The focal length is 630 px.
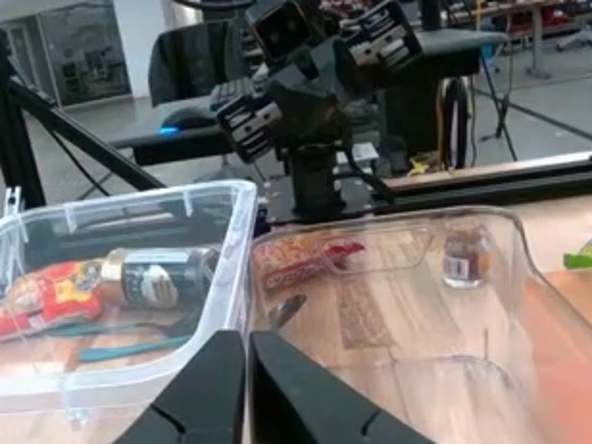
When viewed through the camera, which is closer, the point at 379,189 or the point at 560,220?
the point at 560,220

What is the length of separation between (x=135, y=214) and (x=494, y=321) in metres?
0.286

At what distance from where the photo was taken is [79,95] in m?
4.299

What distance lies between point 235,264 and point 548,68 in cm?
500.0

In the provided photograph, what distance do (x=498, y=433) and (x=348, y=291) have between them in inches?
8.79

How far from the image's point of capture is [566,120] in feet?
12.864

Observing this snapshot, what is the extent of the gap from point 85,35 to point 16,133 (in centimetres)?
384.4

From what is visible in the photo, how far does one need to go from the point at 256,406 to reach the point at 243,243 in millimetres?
239

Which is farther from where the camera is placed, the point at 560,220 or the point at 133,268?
the point at 560,220

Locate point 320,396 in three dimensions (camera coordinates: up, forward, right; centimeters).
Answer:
(-2.2, 7.9, 0.3)

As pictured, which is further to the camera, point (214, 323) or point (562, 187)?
point (562, 187)

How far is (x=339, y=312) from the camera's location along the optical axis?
552 mm

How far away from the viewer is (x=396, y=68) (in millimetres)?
570

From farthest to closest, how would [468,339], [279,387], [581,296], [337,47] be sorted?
[337,47] → [468,339] → [581,296] → [279,387]

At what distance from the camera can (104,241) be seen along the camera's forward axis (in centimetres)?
43.8

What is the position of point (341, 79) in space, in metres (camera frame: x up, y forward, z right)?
(0.122, 0.557, 0.036)

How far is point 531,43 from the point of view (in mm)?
4786

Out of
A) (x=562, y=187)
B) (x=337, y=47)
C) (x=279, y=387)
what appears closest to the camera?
(x=279, y=387)

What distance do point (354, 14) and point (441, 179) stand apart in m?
0.328

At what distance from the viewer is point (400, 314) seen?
0.536 metres

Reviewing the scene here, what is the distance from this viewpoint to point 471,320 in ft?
1.686

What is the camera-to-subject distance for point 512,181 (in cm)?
84.4

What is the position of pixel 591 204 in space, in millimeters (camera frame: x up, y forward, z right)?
(17, 727, 308)
